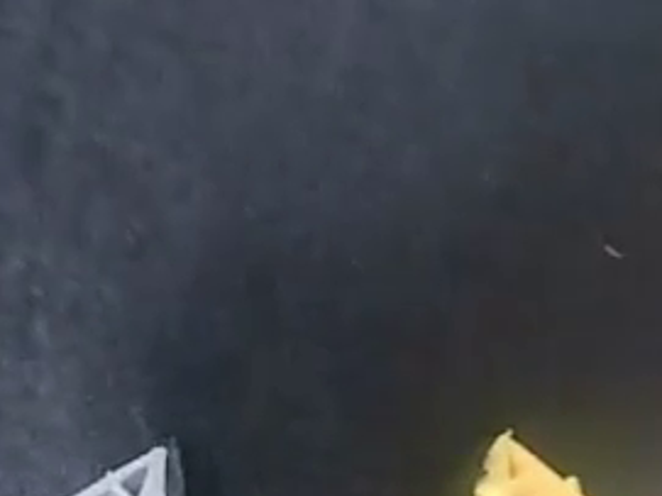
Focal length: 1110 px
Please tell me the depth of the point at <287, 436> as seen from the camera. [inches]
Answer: approximately 6 in
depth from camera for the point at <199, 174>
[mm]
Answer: approximately 136 mm
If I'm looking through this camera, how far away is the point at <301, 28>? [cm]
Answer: approximately 13 cm
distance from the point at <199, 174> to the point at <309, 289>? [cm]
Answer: approximately 2 cm
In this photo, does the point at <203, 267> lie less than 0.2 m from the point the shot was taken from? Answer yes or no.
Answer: yes
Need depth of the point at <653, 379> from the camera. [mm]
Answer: approximately 142 mm
